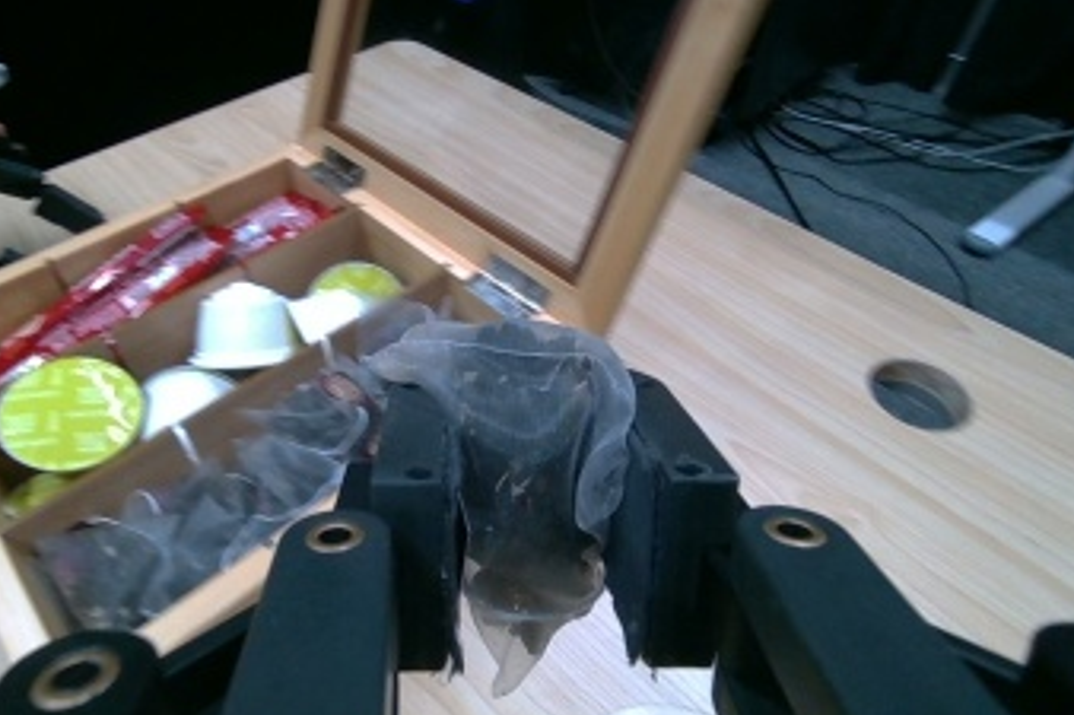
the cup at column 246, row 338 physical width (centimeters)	4.1
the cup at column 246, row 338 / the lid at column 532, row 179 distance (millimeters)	156
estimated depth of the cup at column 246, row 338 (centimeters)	30.5
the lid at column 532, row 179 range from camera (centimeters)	33.9
